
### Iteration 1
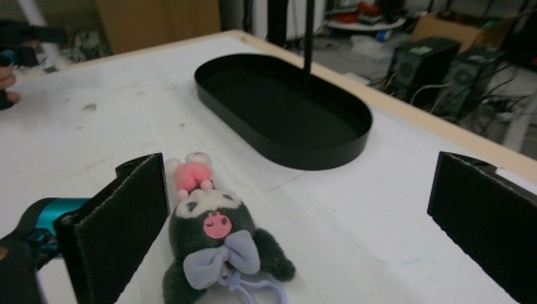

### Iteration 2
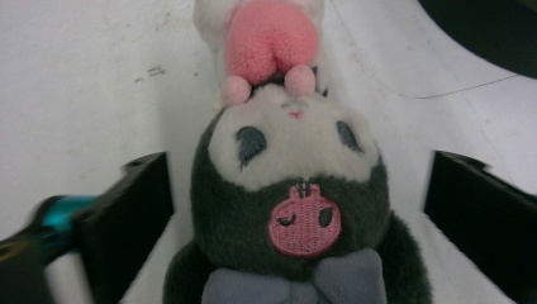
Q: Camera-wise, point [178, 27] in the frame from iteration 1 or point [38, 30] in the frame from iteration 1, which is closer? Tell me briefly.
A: It looks like point [38, 30] in the frame from iteration 1 is nearer.
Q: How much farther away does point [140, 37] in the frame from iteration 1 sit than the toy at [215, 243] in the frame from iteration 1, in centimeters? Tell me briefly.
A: By about 174.5 cm.
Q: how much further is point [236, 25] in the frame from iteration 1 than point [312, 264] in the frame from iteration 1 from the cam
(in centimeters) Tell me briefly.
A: About 189.7 cm further away.
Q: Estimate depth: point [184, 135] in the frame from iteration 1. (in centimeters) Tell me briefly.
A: Around 34.9 cm.
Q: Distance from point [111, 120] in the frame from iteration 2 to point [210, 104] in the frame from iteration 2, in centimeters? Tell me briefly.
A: Close to 4.8 cm.
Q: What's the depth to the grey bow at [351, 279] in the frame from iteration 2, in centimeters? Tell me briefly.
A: That's 6.9 cm.
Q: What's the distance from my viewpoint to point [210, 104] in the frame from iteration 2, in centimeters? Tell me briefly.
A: 13.2 cm.
